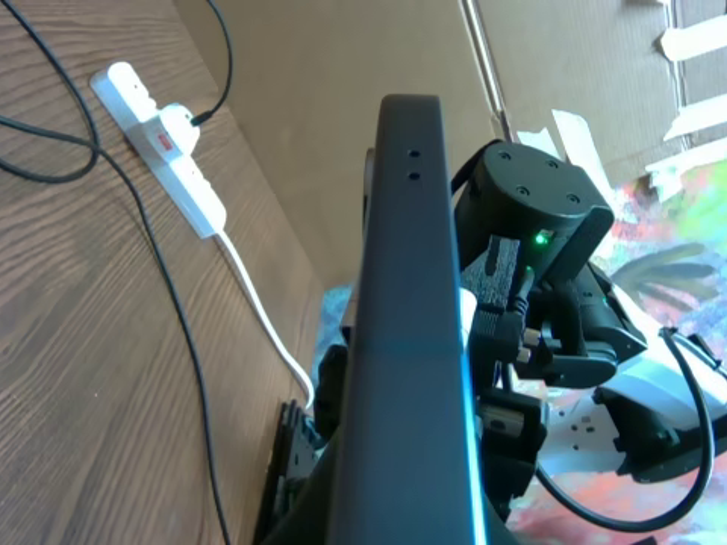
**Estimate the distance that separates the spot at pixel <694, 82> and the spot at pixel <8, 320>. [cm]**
About 101.8 centimetres.

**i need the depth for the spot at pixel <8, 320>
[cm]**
About 31.7 centimetres.

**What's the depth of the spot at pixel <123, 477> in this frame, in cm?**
About 35.9 centimetres.

